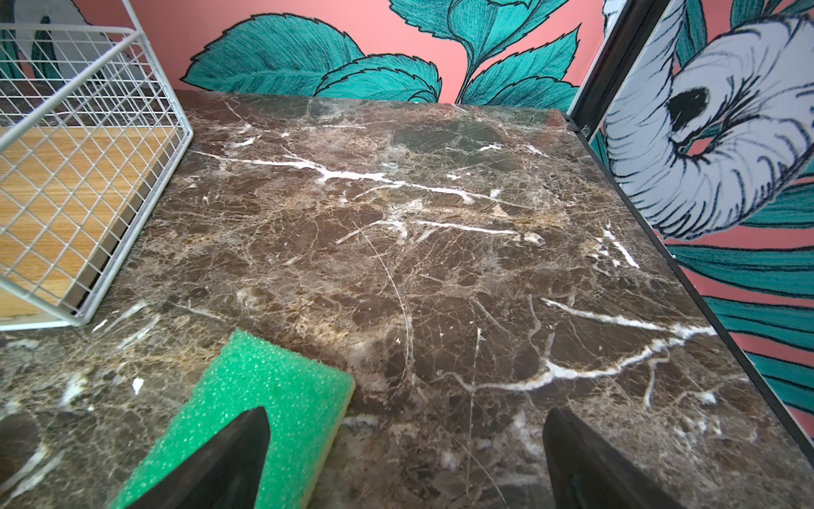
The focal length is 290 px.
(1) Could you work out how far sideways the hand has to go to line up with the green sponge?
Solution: I'd say 2.8 inches left.
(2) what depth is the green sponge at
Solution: Approximately 5.5 inches.
